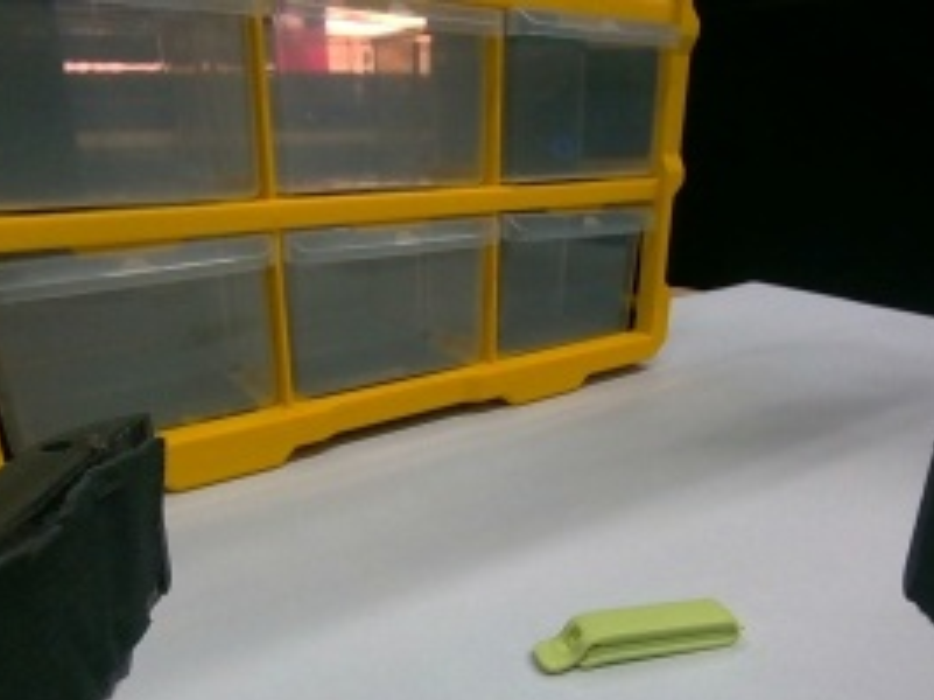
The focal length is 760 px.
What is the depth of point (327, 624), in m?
0.245
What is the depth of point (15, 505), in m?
0.074
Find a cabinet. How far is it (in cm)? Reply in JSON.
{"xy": [250, 246], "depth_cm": 32.0}
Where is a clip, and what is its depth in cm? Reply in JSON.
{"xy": [634, 631], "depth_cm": 22.6}
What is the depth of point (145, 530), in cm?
9.2
